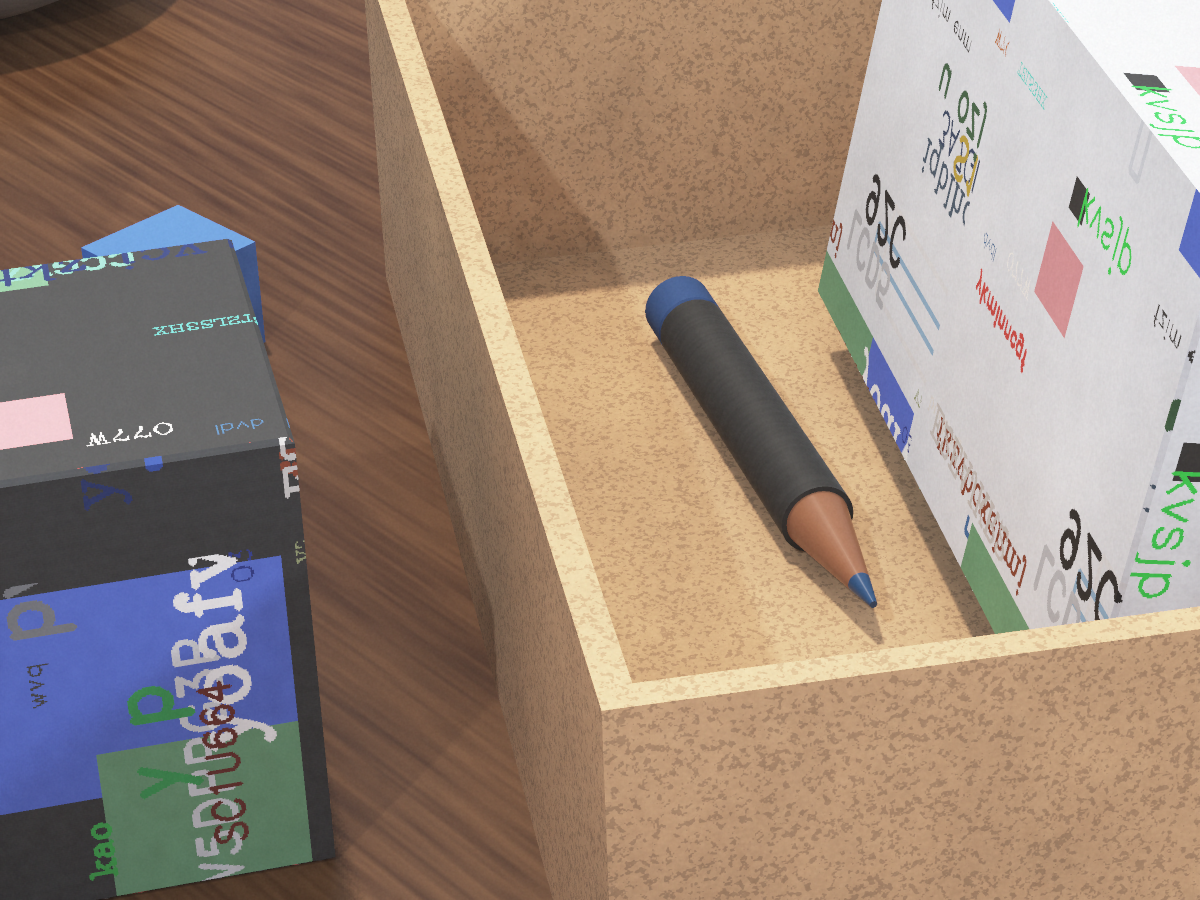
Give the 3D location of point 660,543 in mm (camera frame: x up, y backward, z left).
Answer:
(-17, -552, -11)

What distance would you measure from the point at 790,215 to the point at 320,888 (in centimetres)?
22.6

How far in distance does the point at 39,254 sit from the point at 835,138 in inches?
6.76

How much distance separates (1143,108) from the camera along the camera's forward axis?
0.460 m

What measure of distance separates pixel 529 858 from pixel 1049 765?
4.15 inches

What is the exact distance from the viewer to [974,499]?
1.691ft

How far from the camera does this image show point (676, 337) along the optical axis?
59.5 cm

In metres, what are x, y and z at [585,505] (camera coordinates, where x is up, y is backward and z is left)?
(-0.010, -0.564, 0.003)

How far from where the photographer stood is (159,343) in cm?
46.8

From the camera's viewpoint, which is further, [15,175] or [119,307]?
[15,175]

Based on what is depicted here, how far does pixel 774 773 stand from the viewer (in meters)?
0.400

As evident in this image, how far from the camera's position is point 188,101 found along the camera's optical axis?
2.377 feet

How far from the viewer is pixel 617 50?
62.5cm

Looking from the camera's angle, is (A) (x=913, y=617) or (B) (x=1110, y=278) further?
(A) (x=913, y=617)

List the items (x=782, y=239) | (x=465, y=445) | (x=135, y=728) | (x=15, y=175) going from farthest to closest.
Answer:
(x=15, y=175)
(x=782, y=239)
(x=465, y=445)
(x=135, y=728)

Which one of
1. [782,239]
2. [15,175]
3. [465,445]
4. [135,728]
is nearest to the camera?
[135,728]

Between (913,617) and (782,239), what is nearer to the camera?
(913,617)

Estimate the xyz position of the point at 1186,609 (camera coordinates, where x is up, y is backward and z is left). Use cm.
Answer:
(-2.1, -40.4, -7.7)

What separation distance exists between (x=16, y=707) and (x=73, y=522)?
0.033 meters

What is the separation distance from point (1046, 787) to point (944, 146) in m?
0.161

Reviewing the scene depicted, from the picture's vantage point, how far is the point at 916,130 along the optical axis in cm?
55.2

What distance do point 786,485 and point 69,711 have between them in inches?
5.74

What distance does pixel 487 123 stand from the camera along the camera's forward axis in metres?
0.628
